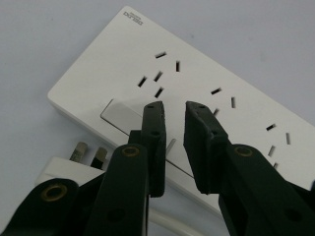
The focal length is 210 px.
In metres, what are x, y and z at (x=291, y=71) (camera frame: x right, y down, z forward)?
(0.118, -0.041, 0.184)

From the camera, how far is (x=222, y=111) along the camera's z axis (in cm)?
13.8

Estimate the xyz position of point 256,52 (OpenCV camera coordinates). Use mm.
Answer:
(86, -57, 184)

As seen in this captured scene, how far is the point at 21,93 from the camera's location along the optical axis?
0.481 feet

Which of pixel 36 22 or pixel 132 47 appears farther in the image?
pixel 36 22

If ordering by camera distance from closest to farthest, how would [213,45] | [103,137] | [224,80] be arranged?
[103,137] < [224,80] < [213,45]

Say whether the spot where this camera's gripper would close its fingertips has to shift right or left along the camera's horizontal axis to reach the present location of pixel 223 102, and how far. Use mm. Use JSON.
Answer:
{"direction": "right", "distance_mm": 32}

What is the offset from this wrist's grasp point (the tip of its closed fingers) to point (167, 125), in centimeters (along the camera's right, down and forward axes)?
(-0.5, 0.2, 1.9)

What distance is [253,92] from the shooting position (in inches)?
5.72

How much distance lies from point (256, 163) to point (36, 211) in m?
0.062

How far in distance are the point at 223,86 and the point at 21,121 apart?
13.7cm

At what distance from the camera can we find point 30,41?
0.514 ft

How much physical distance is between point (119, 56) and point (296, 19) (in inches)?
6.99

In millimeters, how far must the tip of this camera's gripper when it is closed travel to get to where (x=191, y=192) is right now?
44

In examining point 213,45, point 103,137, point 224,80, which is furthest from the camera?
point 213,45

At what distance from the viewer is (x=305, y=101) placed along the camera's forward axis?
7.03 inches

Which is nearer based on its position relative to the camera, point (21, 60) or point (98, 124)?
point (98, 124)

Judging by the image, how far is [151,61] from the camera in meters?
0.140

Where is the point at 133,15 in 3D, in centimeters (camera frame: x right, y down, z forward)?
(-1.7, -7.1, 14.7)

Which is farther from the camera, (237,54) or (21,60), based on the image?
(237,54)

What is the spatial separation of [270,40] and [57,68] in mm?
180

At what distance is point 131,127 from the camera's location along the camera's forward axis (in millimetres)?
126

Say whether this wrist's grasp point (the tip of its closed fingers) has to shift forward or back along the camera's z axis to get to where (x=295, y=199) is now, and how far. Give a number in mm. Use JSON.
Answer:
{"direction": "back", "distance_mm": 60}

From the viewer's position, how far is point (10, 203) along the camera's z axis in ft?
0.427

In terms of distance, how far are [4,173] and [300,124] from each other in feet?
0.644

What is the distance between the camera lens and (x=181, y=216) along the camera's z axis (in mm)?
142

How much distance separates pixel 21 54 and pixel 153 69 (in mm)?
98
